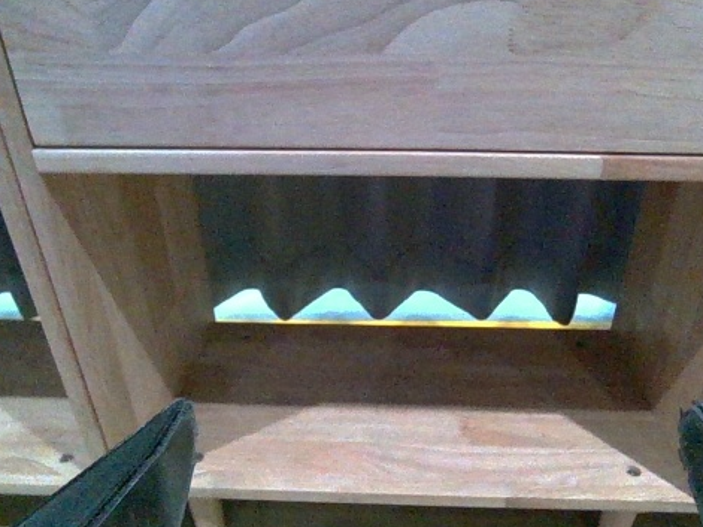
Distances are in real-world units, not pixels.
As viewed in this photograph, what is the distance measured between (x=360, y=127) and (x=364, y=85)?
2.7 cm

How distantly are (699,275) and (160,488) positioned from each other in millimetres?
571

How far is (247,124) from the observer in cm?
40.3

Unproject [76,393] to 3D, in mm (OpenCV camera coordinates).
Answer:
(-255, 121, 559)

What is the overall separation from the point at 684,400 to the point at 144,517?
24.52 inches

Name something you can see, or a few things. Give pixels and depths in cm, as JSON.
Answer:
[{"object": "dark pleated curtain", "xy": [414, 247], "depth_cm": 84.2}]

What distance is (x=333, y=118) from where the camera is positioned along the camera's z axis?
0.39m

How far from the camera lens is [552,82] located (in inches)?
14.41

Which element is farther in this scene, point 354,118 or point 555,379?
point 555,379

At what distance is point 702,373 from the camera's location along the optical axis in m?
0.54

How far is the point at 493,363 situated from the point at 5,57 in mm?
612

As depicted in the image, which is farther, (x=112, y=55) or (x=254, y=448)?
(x=254, y=448)

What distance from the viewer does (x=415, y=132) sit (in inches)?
15.40

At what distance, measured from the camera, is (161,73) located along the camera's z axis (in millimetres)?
393

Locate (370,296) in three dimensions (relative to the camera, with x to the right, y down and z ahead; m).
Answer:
(0.028, 0.048, 0.856)

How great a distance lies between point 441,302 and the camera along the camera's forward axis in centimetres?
87.5

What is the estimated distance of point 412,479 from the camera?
23.30 inches

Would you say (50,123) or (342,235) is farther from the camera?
(342,235)
